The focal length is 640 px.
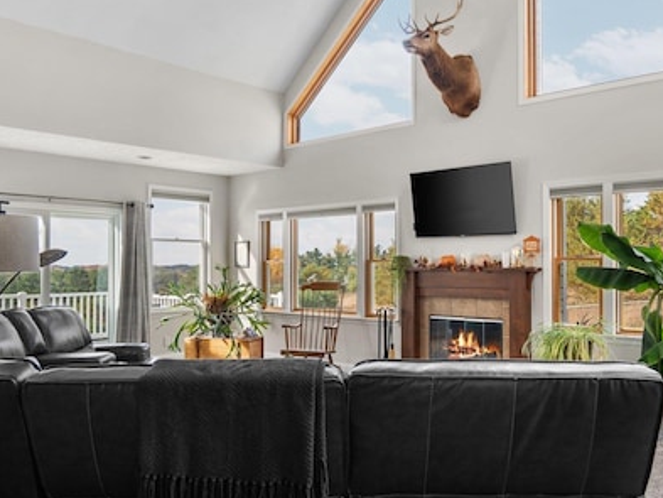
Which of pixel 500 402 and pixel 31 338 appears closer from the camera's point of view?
pixel 500 402

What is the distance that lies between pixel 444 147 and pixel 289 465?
501 cm

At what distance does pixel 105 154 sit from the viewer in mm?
7498

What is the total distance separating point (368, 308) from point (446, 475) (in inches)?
204

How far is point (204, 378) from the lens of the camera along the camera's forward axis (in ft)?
7.42

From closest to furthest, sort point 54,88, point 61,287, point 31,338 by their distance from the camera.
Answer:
1. point 31,338
2. point 54,88
3. point 61,287

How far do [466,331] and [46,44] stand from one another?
4955 millimetres

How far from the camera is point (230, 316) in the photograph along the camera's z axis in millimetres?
6714

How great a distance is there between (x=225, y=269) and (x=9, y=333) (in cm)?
358

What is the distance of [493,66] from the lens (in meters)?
6.31

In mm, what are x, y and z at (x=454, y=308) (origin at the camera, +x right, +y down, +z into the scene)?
(1251, 599, 6435)

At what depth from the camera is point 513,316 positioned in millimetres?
5937

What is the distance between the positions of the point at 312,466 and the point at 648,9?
16.6 feet

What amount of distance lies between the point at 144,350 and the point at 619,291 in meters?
4.13

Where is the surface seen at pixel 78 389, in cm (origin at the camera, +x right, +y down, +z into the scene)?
(-87, 49, 229)

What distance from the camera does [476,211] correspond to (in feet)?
20.7

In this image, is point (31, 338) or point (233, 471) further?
point (31, 338)

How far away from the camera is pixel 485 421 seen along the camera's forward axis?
2205 millimetres

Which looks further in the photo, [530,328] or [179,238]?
[179,238]

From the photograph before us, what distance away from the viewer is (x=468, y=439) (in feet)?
7.28

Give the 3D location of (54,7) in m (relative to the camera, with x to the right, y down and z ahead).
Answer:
(-2.58, -2.26, 6.28)

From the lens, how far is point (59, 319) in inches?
230

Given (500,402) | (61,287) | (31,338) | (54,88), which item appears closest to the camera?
(500,402)
